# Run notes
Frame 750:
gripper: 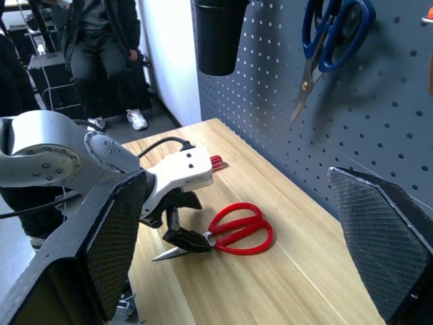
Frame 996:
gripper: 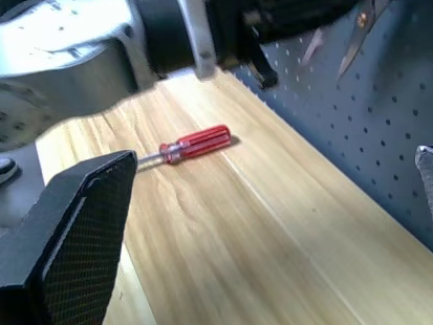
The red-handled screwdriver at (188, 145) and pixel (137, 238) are 14 cm apart.
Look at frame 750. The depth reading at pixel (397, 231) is 7 cm.
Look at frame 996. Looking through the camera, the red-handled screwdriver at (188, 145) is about 48 cm away.
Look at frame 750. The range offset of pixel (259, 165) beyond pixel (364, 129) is 18 cm.
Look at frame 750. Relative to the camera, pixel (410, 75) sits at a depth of 24 cm.
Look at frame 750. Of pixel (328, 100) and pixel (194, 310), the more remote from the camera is pixel (328, 100).
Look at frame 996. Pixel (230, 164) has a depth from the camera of 46 cm.
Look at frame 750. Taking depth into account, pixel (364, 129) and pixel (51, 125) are 33 cm apart.
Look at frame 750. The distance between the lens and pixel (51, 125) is 24 cm.
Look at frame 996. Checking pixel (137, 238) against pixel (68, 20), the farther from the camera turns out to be pixel (137, 238).
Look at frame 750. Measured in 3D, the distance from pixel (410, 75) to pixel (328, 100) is 10 cm.
